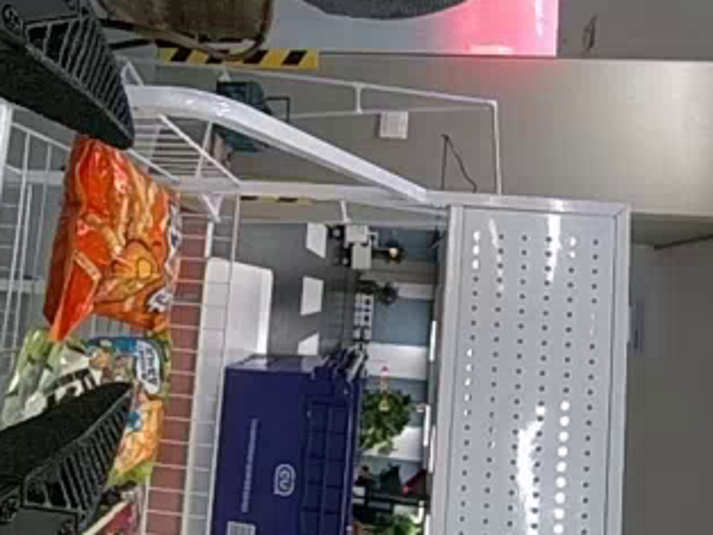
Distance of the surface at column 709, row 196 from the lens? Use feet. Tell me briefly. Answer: Approximately 7.0 ft.
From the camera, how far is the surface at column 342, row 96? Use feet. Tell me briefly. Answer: Depth: 7.5 ft.
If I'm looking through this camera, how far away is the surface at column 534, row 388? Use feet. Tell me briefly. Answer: About 1.8 ft.
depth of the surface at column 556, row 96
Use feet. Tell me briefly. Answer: The camera is 7.3 ft from the surface at column 556, row 96.
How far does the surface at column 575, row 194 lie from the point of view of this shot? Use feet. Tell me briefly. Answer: Close to 7.1 ft.
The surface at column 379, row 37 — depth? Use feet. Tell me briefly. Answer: Approximately 7.8 ft.
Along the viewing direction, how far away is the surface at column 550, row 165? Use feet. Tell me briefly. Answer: Close to 7.2 ft.
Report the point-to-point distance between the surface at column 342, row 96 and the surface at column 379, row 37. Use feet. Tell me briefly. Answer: Close to 1.2 ft.
